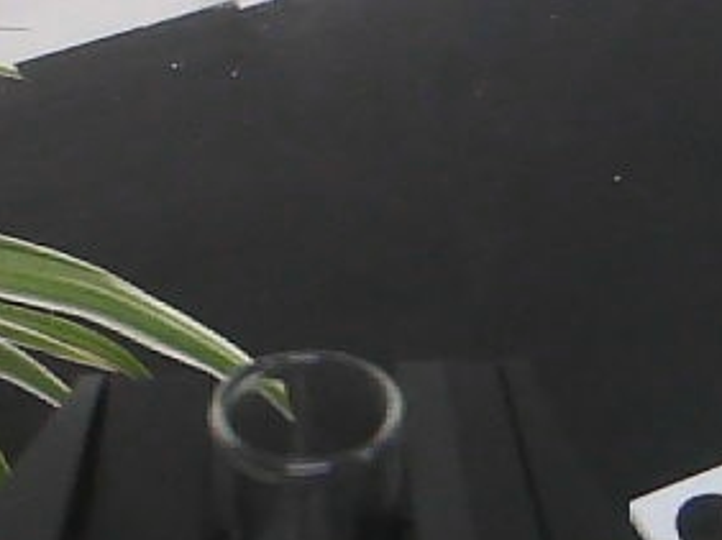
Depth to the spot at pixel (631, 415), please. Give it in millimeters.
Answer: around 510 millimeters
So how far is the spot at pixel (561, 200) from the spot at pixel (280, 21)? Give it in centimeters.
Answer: around 24.2 centimeters
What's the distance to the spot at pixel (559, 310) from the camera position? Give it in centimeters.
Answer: around 55.5 centimeters
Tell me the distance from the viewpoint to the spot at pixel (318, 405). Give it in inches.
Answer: around 4.4 inches
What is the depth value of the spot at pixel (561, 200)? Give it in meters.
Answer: around 0.610 meters
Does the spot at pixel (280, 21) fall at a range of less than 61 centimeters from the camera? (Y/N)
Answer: N
